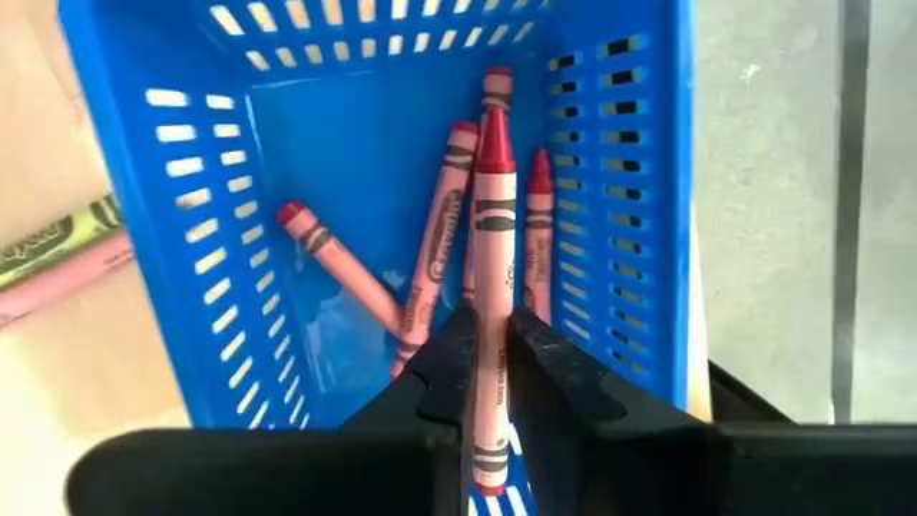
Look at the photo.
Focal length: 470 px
Is the red crayon at (490, 244) inside 1.1cm of the manipulator's finger tips? -> No.
